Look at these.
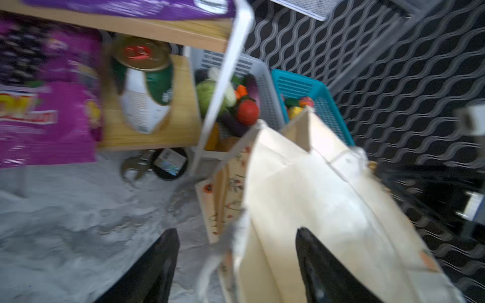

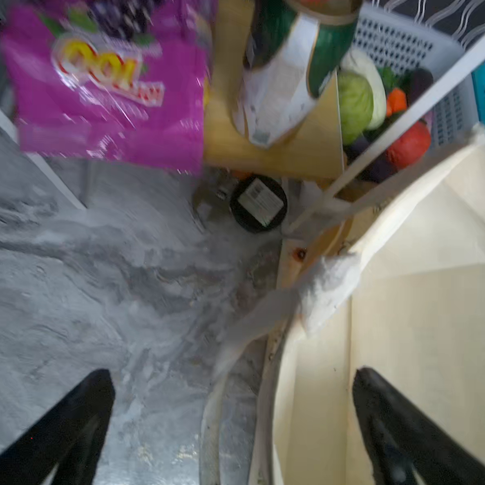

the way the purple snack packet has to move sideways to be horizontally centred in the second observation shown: right.
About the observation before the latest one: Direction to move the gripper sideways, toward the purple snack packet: left.
